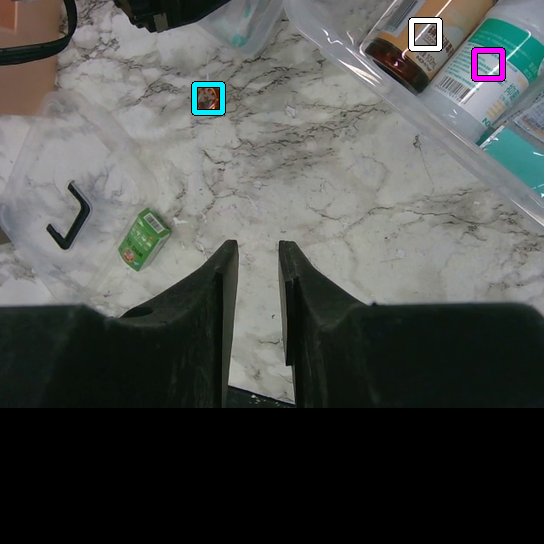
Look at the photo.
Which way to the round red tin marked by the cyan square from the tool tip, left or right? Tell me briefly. Easy: left.
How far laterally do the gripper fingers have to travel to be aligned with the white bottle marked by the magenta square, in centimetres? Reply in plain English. Roughly 12.3 cm right for the white bottle marked by the magenta square.
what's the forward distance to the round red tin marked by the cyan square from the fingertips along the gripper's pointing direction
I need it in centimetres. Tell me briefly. Close to 17.6 cm.
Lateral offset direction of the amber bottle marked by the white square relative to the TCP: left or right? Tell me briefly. Hmm, right.
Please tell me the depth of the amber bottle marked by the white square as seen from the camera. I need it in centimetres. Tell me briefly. Approximately 18.5 cm.
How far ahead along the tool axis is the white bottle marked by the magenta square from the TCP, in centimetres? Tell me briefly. 8.8 cm from the fingertips.
